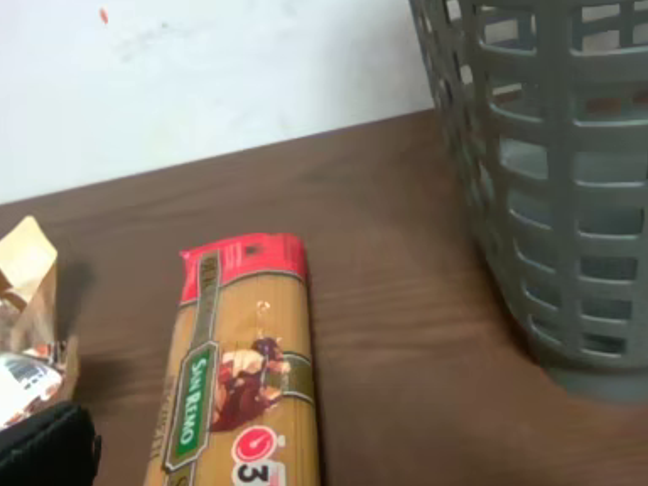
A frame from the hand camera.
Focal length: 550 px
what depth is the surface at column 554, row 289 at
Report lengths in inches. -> 8.9 in
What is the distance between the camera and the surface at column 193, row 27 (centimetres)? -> 56.4 cm
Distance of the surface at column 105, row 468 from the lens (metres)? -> 0.308 m
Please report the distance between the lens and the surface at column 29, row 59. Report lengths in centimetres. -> 57.8 cm
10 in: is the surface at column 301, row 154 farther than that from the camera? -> Yes
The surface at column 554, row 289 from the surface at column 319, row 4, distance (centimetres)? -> 42.9 cm
